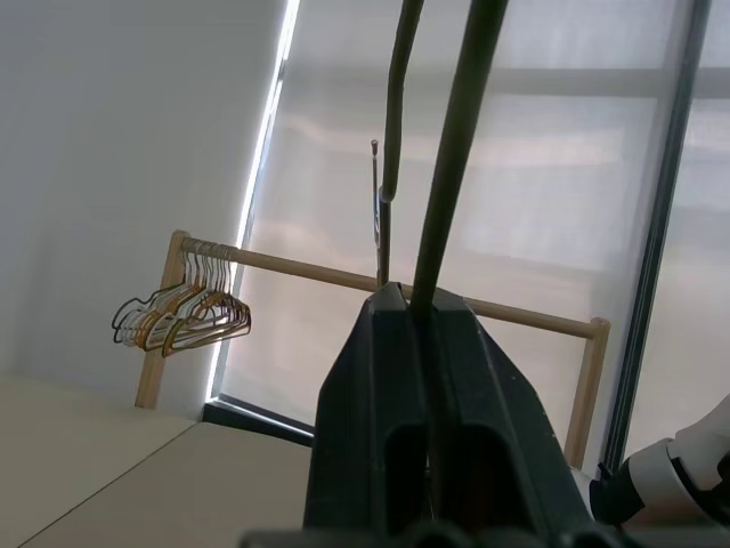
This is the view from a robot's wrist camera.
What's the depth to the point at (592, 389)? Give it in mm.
roughly 756 mm

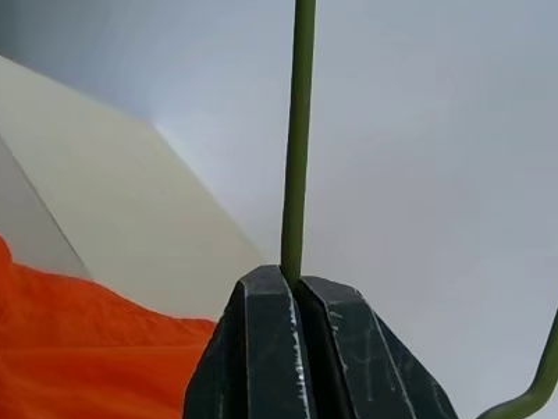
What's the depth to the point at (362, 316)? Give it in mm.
roughly 73 mm

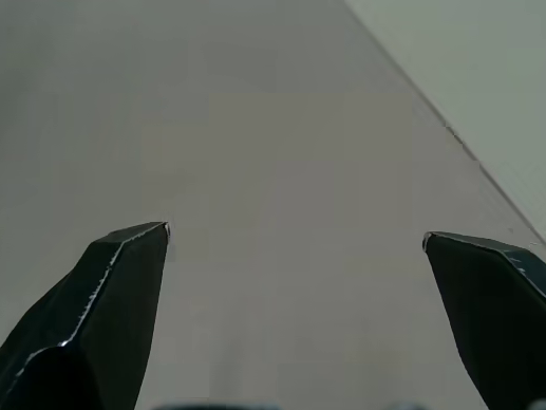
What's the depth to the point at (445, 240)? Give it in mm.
roughly 94 mm

